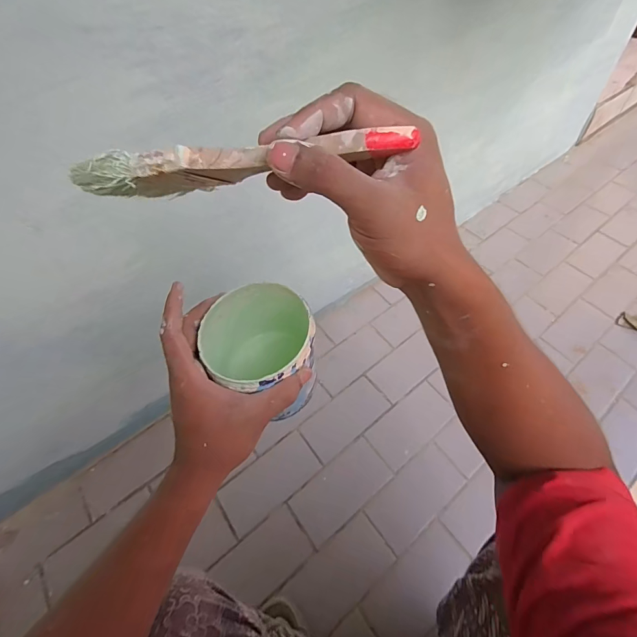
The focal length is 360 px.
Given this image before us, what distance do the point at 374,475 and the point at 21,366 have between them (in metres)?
0.644

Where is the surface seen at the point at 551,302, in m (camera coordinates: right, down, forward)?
(0.654, -0.052, 0.974)

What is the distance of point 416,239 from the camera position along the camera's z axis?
0.189m

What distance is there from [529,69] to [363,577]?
3.769ft

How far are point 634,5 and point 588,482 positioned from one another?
1360mm

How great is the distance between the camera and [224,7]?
0.389 metres

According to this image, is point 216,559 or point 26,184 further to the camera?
point 216,559

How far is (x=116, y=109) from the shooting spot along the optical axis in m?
0.406

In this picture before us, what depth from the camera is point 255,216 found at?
61.9 cm

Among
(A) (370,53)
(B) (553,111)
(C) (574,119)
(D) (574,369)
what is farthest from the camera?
(C) (574,119)

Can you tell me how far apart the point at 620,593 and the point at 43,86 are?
0.588m

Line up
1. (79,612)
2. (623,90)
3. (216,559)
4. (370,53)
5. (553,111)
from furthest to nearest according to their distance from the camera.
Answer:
(623,90) → (553,111) → (216,559) → (370,53) → (79,612)

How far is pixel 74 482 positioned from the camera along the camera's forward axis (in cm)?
80.8

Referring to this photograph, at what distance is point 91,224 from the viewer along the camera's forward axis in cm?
47.4

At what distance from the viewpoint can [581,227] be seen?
1.101 meters

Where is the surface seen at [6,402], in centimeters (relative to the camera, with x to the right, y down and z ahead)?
(-48.2, 12.3, 61.4)

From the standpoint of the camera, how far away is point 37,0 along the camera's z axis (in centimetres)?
30.0

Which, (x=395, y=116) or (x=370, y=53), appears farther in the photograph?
(x=370, y=53)

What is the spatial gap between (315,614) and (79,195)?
733 millimetres

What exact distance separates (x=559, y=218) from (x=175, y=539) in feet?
4.328

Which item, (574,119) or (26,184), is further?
(574,119)

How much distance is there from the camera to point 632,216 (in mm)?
1101

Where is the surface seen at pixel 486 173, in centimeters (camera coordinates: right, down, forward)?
(50.8, -44.0, 101.2)
